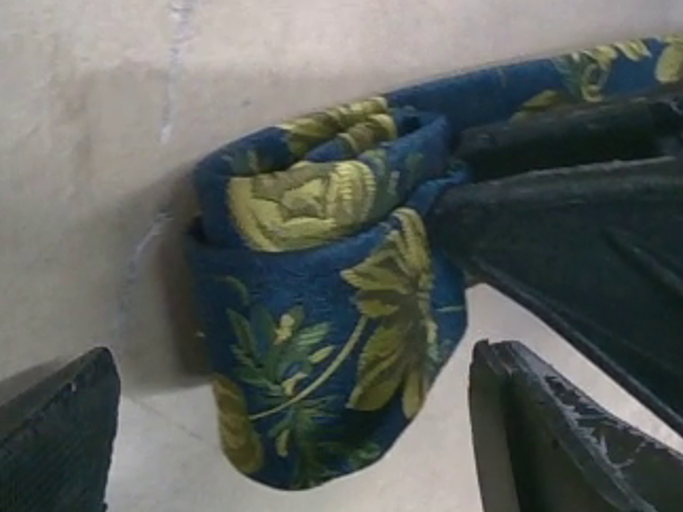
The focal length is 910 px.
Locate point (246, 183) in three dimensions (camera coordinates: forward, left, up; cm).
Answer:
(14.3, 1.5, 1.2)

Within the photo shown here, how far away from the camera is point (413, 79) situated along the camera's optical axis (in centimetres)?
20.1

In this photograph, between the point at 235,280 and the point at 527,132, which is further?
the point at 527,132

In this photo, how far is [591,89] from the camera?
0.23 meters

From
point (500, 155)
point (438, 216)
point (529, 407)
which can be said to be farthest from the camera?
point (500, 155)

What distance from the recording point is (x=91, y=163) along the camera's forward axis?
15.2cm

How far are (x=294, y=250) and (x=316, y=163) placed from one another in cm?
1.8

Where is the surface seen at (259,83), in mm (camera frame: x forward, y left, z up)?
(172, 16, 33)

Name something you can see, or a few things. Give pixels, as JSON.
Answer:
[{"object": "navy tie", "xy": [335, 288]}]

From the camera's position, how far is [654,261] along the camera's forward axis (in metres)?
0.17

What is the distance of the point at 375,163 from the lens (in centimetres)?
15.4

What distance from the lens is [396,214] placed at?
15.6cm

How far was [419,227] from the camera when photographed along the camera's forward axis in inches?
6.50

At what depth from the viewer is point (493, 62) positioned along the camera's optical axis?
0.22 metres

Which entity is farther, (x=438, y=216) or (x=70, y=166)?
(x=438, y=216)

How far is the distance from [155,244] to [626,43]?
0.494 ft

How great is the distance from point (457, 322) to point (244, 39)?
6.8cm

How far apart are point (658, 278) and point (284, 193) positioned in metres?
0.07
